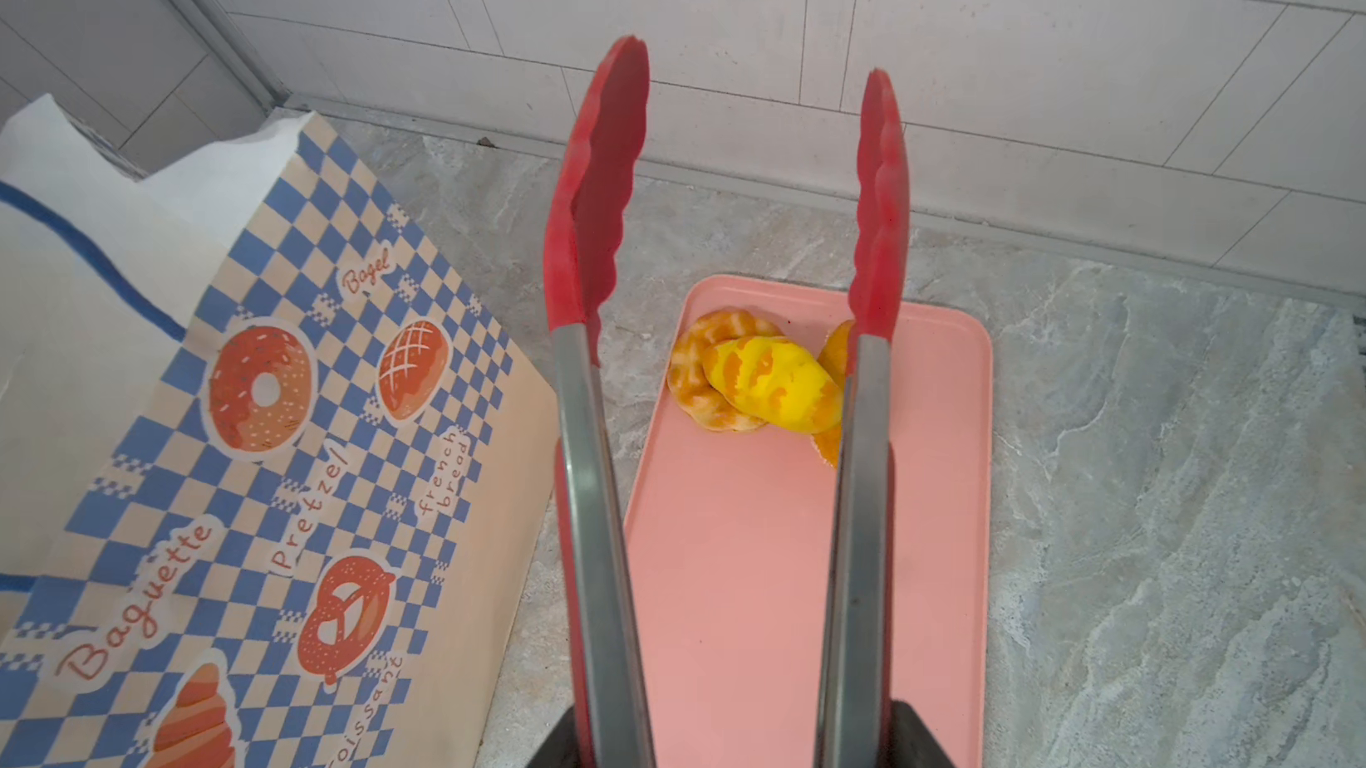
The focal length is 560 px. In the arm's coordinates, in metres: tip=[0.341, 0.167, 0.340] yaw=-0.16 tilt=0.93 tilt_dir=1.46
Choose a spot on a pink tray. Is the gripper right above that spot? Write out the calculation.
Pink tray: at (728, 520)
Going straight down, the gripper lands at: (757, 723)
Error right in the image ≈ -0.020 m
Error up in the image ≈ 0.130 m
Image right, in the arm's axes = (cos(yaw), sin(yaw)) = (cos(-0.16), sin(-0.16)) = (0.987, -0.159)
Image up, in the arm's axes = (-sin(yaw), cos(yaw)) = (0.159, 0.987)
Move = error right · image right + error up · image up = -0.020 · (0.987, -0.159) + 0.130 · (0.159, 0.987) = (0.001, 0.131) m
Goal = tip + move = (0.341, 0.167) + (0.001, 0.131) = (0.342, 0.298) m
Distance to move = √(0.001² + 0.131²) = 0.131 m
Lined up (within 0.02 m)? 0.131 ≥ 0.02, so no
